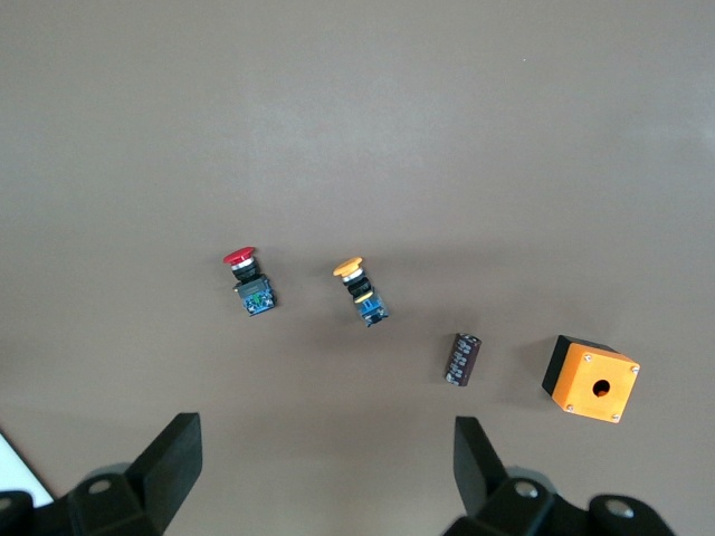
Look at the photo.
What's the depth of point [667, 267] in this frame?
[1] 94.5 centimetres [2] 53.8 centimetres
2

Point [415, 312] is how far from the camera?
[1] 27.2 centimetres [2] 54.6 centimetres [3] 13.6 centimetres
2

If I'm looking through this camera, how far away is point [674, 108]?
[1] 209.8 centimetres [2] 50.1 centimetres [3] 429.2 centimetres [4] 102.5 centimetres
2

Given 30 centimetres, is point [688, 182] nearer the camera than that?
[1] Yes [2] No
2

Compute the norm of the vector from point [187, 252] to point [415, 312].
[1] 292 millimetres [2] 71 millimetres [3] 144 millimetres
1

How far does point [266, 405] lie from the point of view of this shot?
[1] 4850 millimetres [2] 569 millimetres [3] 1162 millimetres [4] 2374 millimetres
2

